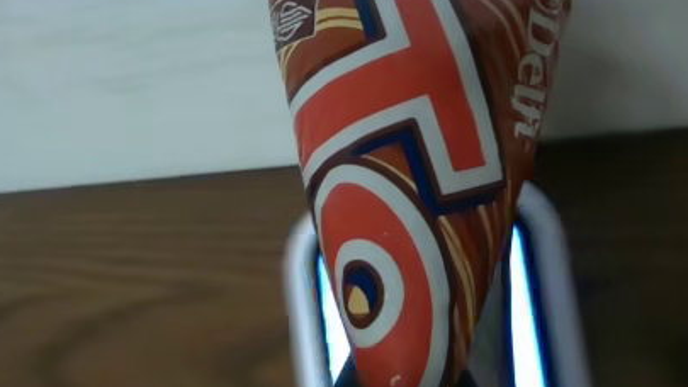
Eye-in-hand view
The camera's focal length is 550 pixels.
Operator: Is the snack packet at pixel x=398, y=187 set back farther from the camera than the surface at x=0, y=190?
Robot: Nope.
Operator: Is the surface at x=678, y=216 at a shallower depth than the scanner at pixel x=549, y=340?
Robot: Nope.
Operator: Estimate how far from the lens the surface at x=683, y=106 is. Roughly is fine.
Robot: 23 centimetres.
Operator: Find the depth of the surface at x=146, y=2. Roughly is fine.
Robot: 20 centimetres.
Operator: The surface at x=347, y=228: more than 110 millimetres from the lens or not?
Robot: Nope.
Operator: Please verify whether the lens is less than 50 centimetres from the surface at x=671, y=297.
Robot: Yep.
